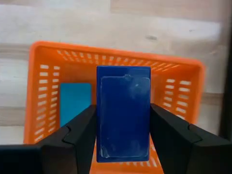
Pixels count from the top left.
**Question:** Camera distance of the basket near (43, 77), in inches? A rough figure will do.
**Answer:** 6 in

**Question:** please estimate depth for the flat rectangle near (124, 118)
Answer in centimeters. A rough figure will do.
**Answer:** 10 cm

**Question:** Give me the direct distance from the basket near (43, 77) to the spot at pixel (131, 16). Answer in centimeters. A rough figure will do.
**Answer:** 12 cm

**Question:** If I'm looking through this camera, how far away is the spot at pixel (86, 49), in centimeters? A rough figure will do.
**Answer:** 13 cm

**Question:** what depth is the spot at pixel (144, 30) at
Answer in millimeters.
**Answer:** 194 mm

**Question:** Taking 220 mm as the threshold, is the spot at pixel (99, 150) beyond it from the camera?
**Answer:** nope

